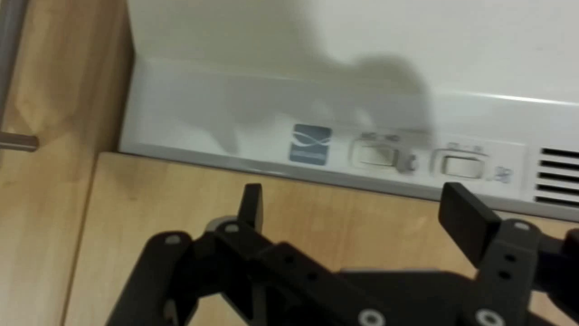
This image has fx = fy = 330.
How wide must the gripper open to fit around the blue-grey label, in metres? Format: JSON

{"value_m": 0.022}

Could you estimate how far the blue-grey label is from the camera, in metres? Format: JSON

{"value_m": 0.198}

